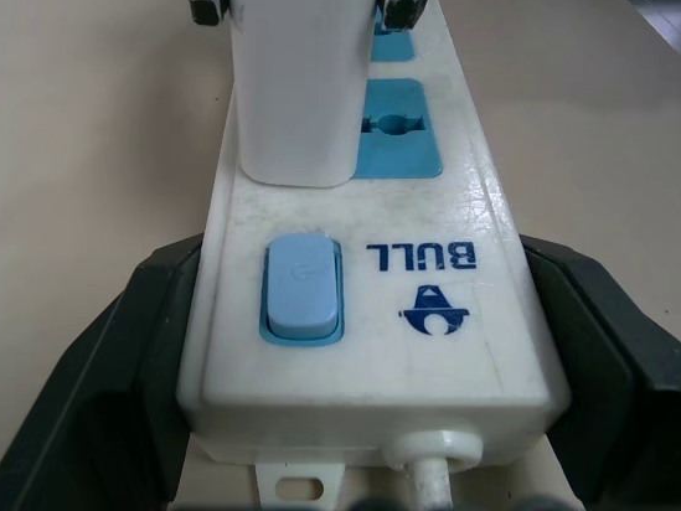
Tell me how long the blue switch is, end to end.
0.8in
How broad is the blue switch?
0.5in
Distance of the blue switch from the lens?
3.0in
